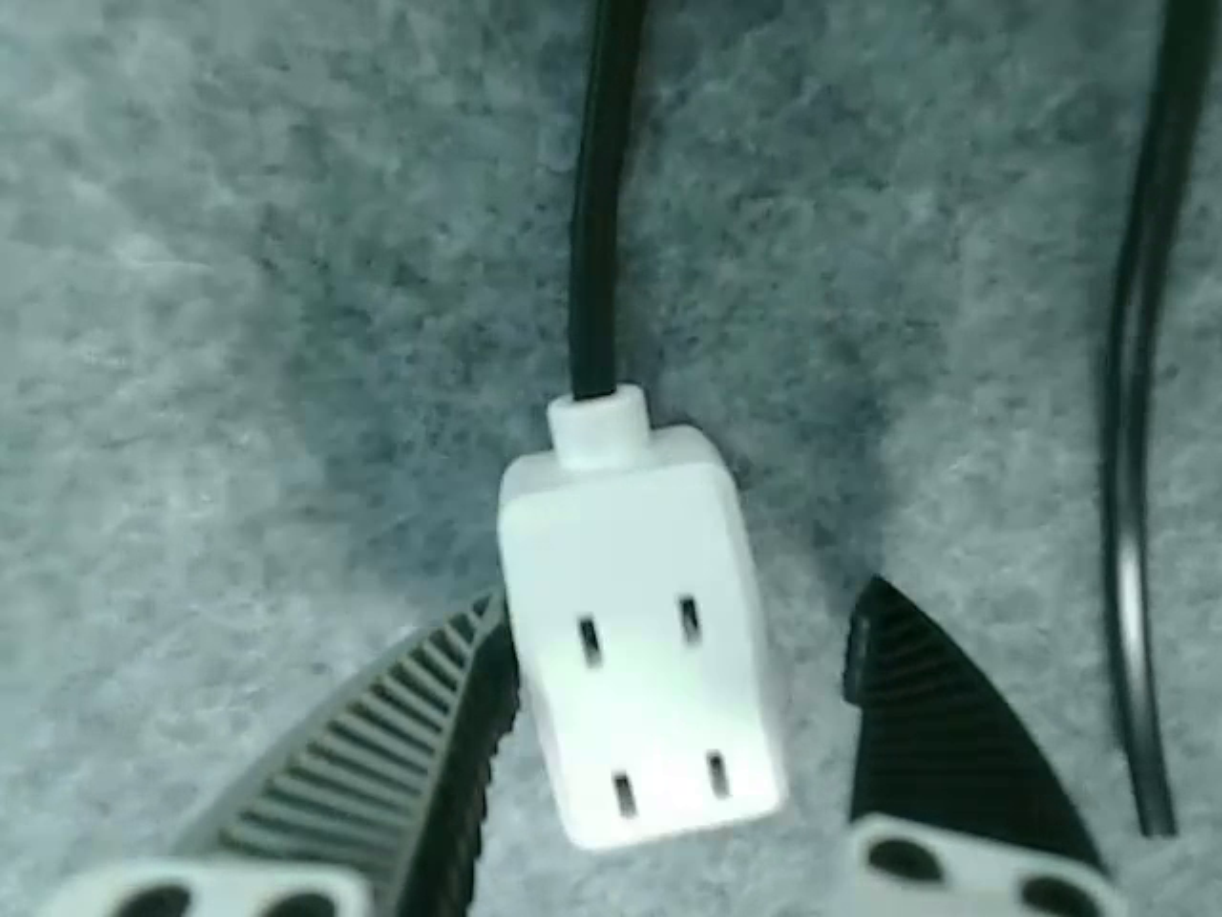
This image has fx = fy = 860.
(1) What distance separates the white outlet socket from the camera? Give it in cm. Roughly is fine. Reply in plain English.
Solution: In this image, the depth of the white outlet socket is roughly 10 cm.
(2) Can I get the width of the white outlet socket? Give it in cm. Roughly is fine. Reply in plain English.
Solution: The white outlet socket has a width of 3 cm.
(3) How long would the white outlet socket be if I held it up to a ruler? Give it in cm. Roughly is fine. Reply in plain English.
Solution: The longest visible dimension of the white outlet socket is 6 cm.
